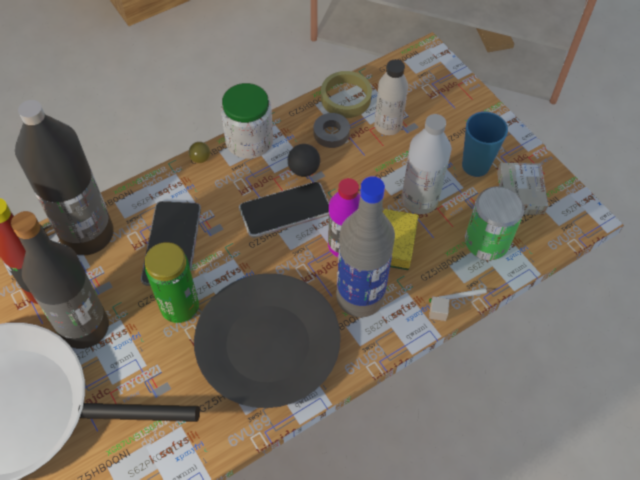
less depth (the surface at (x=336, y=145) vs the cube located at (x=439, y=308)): cube located at (x=439, y=308)
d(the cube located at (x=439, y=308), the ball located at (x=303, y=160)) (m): 0.34
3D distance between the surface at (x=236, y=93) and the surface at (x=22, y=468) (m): 0.66
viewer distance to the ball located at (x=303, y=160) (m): 1.33
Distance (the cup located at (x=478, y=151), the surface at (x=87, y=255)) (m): 0.66
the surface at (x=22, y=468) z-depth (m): 1.11
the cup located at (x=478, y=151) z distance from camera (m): 1.31
